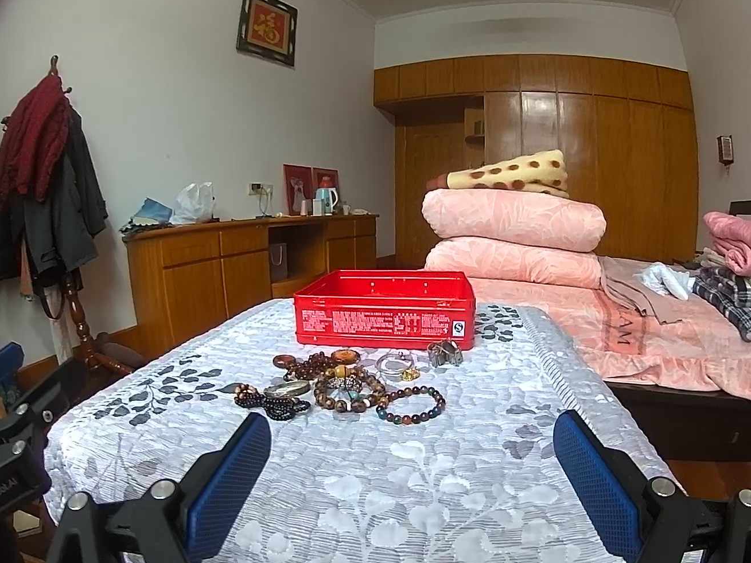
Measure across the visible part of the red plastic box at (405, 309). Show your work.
Real size ~ 24.1 cm
Opposite edges: (294, 307), (474, 311)
Size in the image = sqrt((474 - 294)**2 + (311 - 307)**2) = 180 px
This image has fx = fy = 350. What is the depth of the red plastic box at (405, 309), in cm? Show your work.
Distance from the camera = focal length * real size / size in the image = 350 * 24.1 / 180 = 46.9 cm
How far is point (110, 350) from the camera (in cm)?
125.2
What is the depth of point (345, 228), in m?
2.824
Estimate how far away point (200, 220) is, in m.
1.658
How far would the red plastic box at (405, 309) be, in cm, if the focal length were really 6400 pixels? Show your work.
Distance from the camera = focal length * real size / size in the image = 6400 * 24.1 / 180 = 856.9 cm
